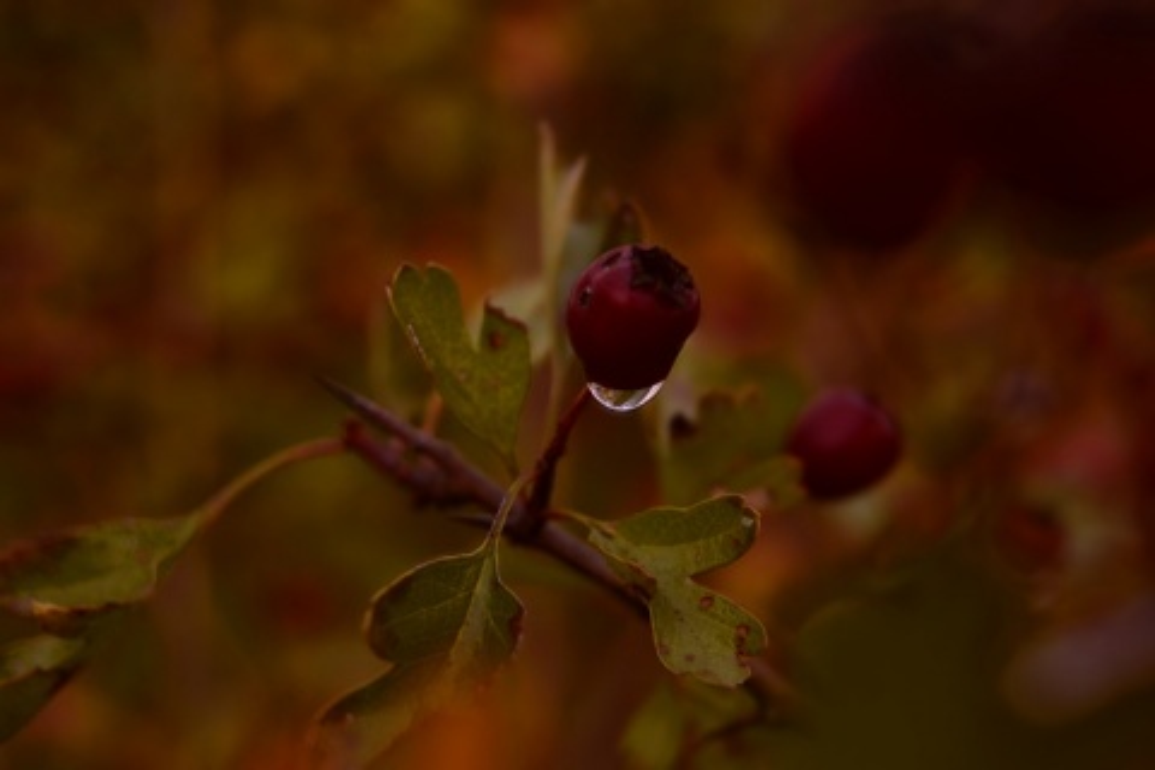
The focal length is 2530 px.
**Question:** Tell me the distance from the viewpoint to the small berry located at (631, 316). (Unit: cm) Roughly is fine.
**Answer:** Approximately 17 cm

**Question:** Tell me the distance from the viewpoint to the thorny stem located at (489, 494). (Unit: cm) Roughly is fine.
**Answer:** Approximately 19 cm

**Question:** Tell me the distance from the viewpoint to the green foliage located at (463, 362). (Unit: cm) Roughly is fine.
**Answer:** Approximately 19 cm

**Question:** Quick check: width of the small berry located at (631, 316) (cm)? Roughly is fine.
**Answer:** Approximately 1 cm

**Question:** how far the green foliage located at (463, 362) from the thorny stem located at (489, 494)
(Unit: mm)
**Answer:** Approximately 11 mm

